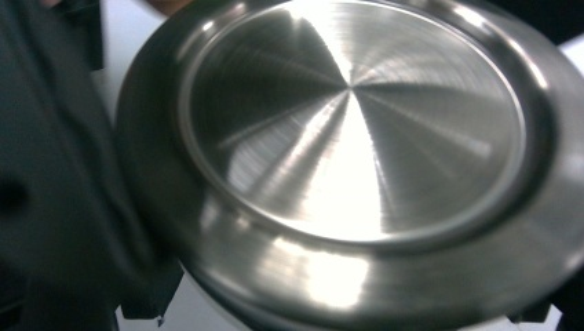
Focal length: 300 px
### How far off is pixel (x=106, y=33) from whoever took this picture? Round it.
around 31 centimeters

